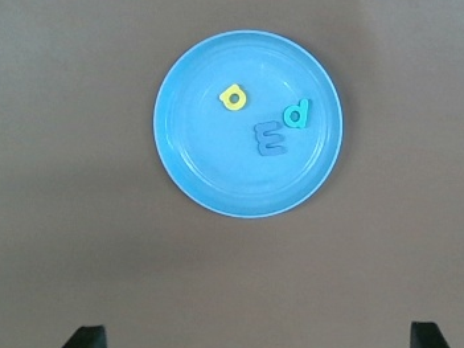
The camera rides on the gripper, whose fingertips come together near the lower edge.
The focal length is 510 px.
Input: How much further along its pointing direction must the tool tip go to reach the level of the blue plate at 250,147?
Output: around 39.8 cm
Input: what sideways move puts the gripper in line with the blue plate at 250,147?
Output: 3.7 cm left
